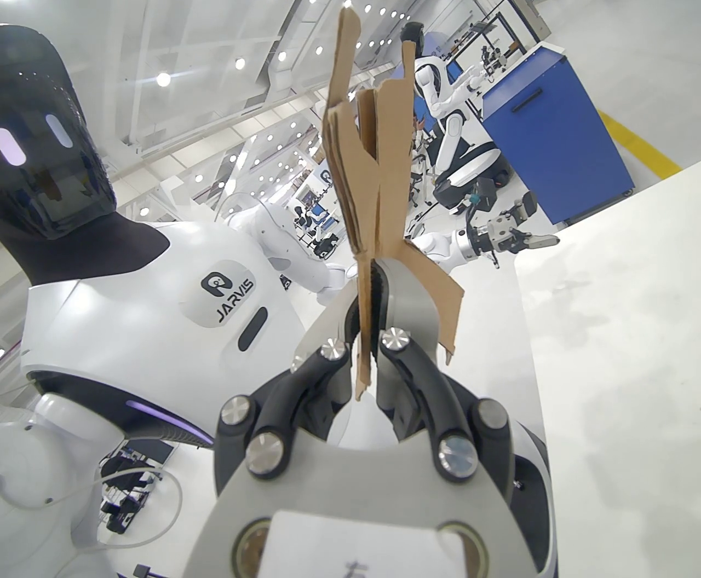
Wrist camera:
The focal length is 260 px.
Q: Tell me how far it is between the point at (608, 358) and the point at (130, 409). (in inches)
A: 26.5 inches.
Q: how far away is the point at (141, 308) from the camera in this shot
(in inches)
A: 10.5 inches.
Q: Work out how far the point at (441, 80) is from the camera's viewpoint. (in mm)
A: 2099 millimetres.
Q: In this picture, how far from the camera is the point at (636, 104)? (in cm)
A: 178.0 centimetres.
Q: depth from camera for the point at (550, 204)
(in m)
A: 1.468 metres.
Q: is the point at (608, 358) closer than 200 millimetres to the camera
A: No.
